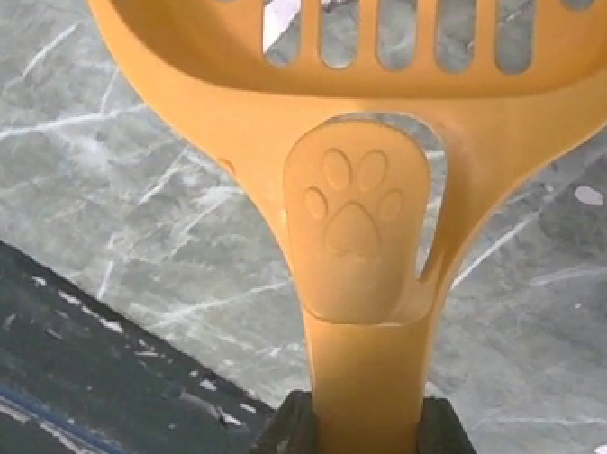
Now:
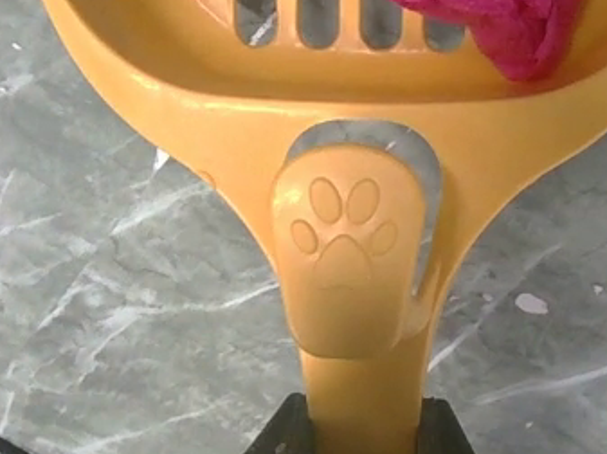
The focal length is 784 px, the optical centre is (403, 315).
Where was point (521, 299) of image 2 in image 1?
[580, 191]
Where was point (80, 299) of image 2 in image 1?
[177, 178]
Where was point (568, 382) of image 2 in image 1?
out of view
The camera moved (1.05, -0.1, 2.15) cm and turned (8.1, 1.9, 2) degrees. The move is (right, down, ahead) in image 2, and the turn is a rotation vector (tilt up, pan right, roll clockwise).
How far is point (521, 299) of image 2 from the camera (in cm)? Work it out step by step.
Match in image 1: (580, 191)
Lens distortion: small
With the camera's turn undone = (580, 191) rotated by (-8.1, -1.9, -2) degrees = (548, 298)
Shift in x = 548 - 521 = 27 px
Pixels from centre = 548 - 403 = 145 px
Depth = (focal length * move right - pixels from centre * move ahead) / shift = (784 * 1.05 - 145 * 2.15) / 27 = (823.2 - 311.75) / 27 = 511.45 / 27 = 18.9 cm
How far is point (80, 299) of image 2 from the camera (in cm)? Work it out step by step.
Match in image 1: (177, 178)
Lens distortion: small
With the camera's turn undone = (177, 178) rotated by (-8.1, -1.9, -2) degrees = (149, 298)
Shift in x = 149 - 80 = 69 px
Pixels from centre = 149 - 403 = -254 px
Depth = (focal length * move right - pixels from centre * move ahead) / shift = (784 * 1.05 - (-254) * 2.15) / 69 = (823.2 - (-546.1)) / 69 = 1369.3 / 69 = 19.8 cm
